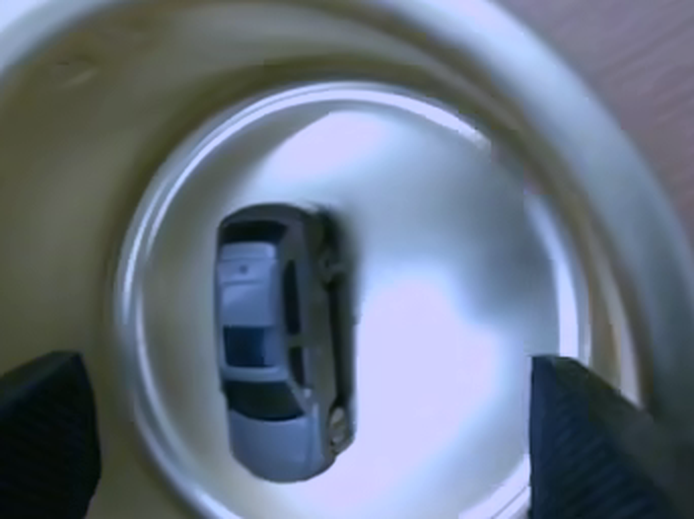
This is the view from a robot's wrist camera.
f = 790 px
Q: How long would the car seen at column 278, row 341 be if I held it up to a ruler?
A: 0.064m
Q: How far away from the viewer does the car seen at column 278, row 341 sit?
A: 0.169m
